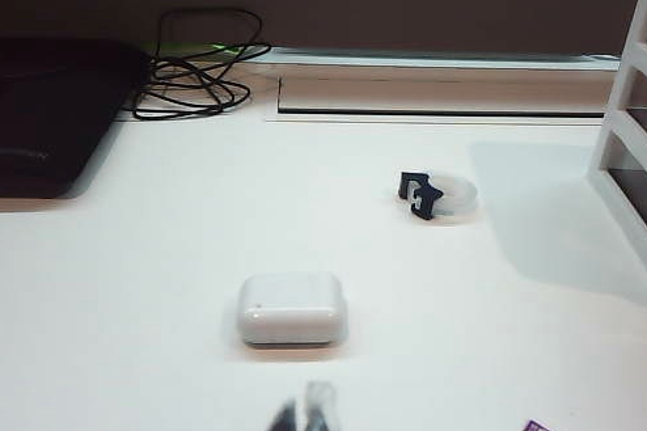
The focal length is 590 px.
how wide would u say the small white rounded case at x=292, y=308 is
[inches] 1.5 in
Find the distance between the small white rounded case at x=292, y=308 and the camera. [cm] 30.5 cm
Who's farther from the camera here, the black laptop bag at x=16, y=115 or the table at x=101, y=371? the black laptop bag
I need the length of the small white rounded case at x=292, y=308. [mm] 56 mm
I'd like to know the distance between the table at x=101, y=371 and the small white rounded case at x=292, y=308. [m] 0.094 m
